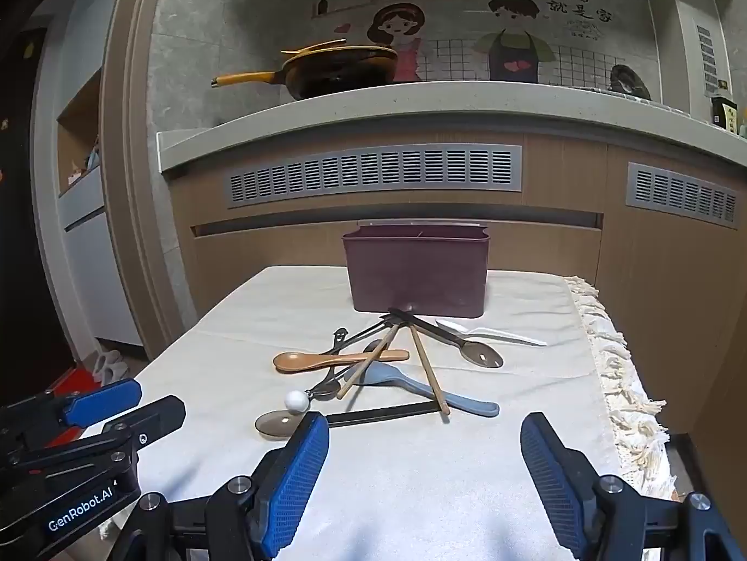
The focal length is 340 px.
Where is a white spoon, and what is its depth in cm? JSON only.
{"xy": [445, 324], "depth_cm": 40.8}
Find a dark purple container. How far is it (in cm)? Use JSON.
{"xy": [427, 270], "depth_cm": 40.7}
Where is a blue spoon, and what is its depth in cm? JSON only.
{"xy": [378, 373], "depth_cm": 31.1}
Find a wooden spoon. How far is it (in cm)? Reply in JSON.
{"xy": [288, 361], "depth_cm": 33.3}
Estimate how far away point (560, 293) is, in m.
0.483
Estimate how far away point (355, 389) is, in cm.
31.0
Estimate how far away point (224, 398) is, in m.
0.296
